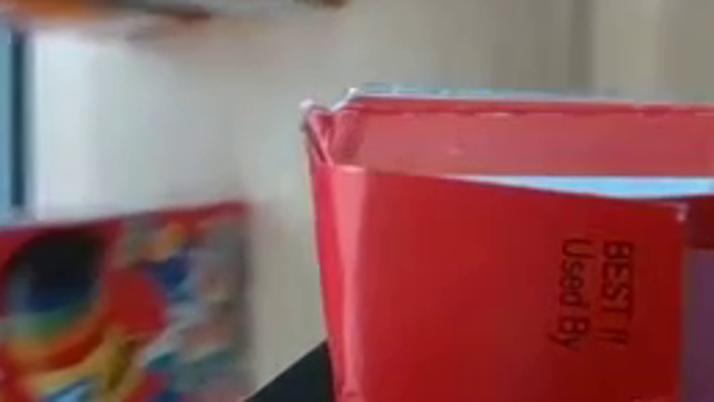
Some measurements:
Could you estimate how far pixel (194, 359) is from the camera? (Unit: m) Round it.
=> approximately 0.25m
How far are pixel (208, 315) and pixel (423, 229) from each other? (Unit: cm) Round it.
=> approximately 20cm
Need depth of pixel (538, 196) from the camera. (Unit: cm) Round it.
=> approximately 6cm
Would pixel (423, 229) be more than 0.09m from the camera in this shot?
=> no
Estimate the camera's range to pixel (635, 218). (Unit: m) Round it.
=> approximately 0.06m
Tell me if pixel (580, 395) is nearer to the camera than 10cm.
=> yes
